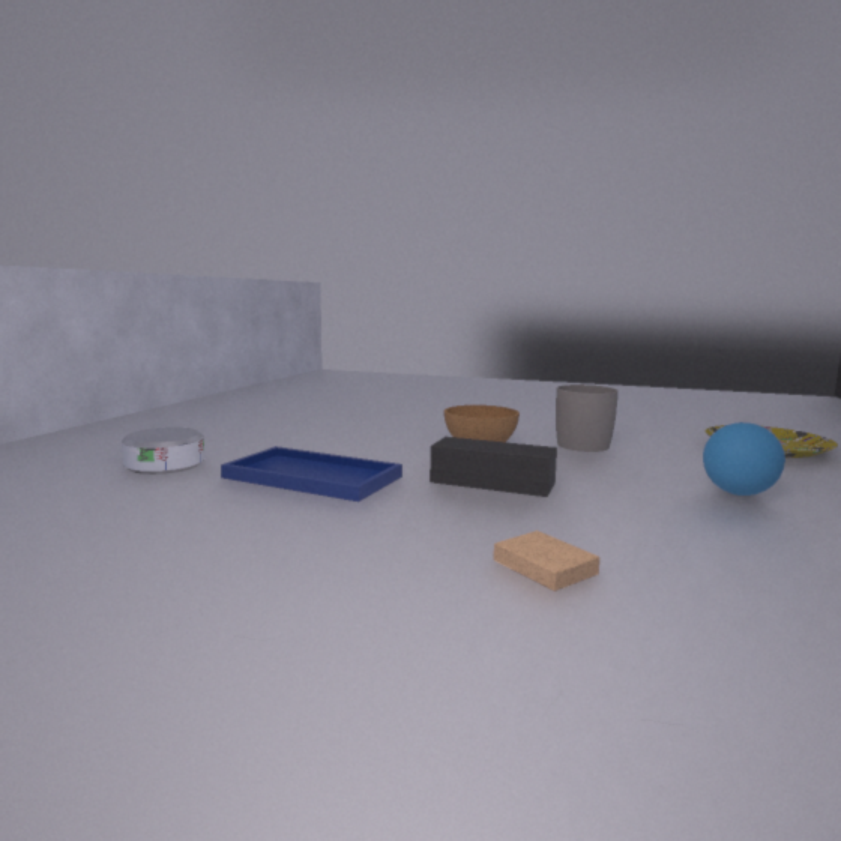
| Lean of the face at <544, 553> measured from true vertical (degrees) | 90 |
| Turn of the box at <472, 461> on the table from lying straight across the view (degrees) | 21 |
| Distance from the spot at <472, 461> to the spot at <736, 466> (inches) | 9.9 |
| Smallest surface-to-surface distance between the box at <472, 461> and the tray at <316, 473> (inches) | 1.3 |
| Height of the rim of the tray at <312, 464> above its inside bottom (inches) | 0.4 |
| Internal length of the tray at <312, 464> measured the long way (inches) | 6.2 |
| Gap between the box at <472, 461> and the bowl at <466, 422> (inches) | 3.0 |
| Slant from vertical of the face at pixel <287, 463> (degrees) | 88 |
